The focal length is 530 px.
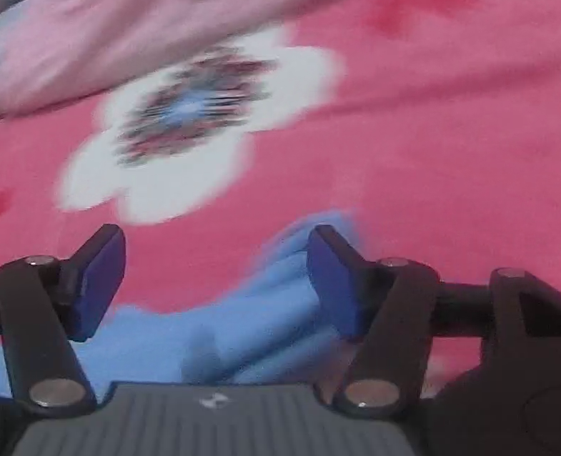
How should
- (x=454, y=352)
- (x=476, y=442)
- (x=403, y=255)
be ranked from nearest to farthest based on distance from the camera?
1. (x=476, y=442)
2. (x=454, y=352)
3. (x=403, y=255)

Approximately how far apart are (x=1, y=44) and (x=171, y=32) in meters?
0.284

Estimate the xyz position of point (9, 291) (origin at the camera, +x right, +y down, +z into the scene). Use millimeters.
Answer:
(-45, 12, 81)

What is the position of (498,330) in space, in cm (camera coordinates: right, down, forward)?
(3.3, 1.7, 7.6)

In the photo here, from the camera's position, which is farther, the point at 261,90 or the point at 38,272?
the point at 261,90

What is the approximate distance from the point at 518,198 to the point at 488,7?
16.3 centimetres

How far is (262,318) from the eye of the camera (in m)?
0.160

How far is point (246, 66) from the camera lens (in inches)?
15.97

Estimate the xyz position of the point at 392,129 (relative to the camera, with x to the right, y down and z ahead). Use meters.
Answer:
(0.060, -0.051, 0.277)

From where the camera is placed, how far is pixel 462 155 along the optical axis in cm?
24.1

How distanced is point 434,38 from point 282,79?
11.2cm

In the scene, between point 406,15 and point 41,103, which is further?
point 41,103

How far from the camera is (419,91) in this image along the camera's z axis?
287 millimetres

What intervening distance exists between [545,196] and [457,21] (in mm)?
162

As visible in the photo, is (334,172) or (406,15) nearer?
(334,172)

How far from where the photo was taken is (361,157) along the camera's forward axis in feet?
0.903

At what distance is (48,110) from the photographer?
0.549 meters

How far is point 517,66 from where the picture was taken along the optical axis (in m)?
0.260

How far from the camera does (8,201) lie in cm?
46.0

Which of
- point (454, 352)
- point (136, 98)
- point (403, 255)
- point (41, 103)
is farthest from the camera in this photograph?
point (41, 103)

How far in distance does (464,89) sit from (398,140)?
1.84 inches

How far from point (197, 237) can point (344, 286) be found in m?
0.199

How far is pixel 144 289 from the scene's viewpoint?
286mm
